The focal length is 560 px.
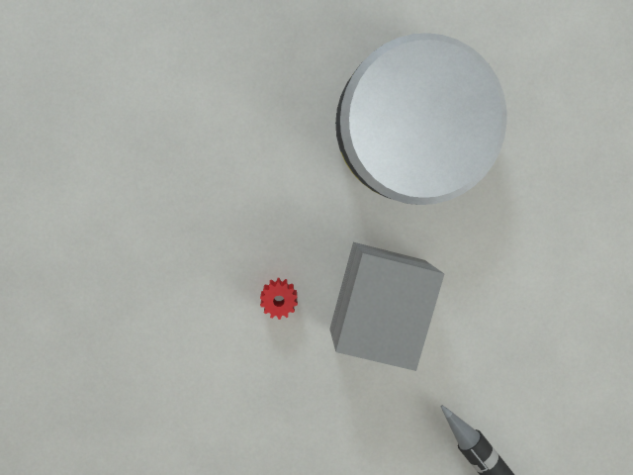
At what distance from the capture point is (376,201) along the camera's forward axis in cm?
32.0

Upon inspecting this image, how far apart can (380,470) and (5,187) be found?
270mm

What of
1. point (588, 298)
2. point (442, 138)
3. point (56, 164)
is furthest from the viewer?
point (588, 298)

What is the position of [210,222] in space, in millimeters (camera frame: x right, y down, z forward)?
(-60, -9, 316)

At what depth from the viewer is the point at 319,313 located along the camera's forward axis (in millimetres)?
327

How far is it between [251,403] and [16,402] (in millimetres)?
134

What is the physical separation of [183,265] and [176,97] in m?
0.093

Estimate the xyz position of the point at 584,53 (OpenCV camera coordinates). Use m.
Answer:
(0.149, -0.102, 0.315)

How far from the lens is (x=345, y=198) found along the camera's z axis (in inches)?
12.54

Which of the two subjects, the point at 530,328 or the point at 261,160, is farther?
the point at 530,328

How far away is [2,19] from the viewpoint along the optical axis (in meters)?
0.296

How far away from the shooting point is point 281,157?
1.029 ft

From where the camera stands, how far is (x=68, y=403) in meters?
0.326

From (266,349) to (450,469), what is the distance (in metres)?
0.135

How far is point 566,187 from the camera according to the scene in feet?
1.066

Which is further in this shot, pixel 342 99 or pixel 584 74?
pixel 584 74

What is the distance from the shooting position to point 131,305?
32.0 cm
